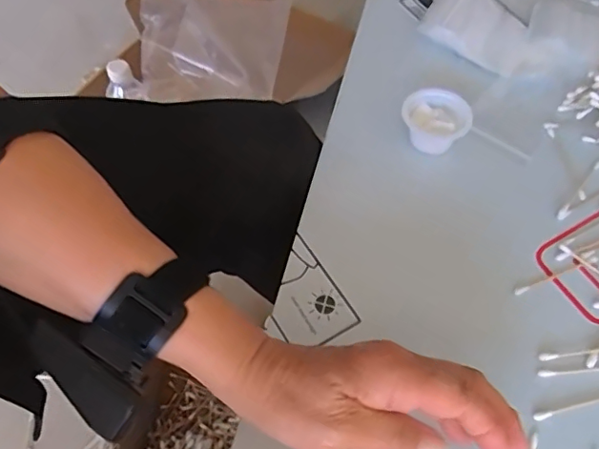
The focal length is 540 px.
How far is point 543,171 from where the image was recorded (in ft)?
1.407

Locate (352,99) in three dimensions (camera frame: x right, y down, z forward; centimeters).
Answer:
(4.6, -10.6, 47.0)

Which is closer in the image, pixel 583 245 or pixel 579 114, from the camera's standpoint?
pixel 583 245

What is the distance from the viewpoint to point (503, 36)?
0.489 m

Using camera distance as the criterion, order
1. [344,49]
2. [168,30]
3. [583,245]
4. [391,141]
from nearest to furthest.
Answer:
[583,245]
[391,141]
[168,30]
[344,49]

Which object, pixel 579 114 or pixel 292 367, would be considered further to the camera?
pixel 579 114

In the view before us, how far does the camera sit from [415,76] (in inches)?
18.80

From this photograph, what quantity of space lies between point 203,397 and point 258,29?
65.2 centimetres

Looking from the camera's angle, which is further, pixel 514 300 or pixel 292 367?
pixel 514 300

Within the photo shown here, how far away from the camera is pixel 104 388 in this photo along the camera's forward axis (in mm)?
277

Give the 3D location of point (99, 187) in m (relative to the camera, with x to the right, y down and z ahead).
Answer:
(-0.101, -0.018, 0.286)

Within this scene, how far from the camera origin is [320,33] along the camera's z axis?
4.066ft

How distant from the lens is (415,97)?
43.4cm

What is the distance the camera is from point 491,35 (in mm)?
490

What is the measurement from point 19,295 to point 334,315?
185 millimetres

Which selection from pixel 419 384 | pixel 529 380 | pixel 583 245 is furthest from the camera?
pixel 583 245

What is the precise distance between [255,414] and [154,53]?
0.937m

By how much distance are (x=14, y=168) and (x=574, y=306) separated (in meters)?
0.347

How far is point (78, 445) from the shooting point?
74.5 centimetres

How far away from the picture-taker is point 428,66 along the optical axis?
0.481 meters

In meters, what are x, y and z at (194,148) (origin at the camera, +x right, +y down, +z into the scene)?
(-0.081, -0.058, 0.432)

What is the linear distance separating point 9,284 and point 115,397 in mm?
79

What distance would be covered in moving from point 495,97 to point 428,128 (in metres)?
0.085
